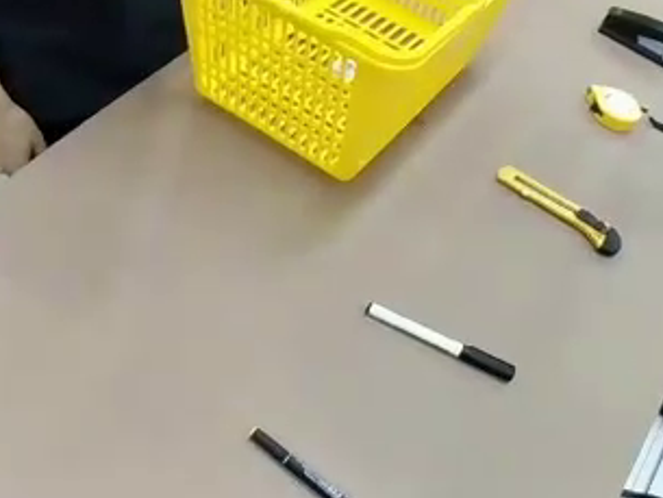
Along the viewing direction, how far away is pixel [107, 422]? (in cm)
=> 56.2 cm from the camera.
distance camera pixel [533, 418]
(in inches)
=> Around 24.9 in.
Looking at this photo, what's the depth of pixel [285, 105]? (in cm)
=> About 69.7 cm from the camera.
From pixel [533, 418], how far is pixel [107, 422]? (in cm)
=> Roughly 34.5 cm in a straight line.
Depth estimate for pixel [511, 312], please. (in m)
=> That's 0.694 m.
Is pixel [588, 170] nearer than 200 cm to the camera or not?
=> Yes.
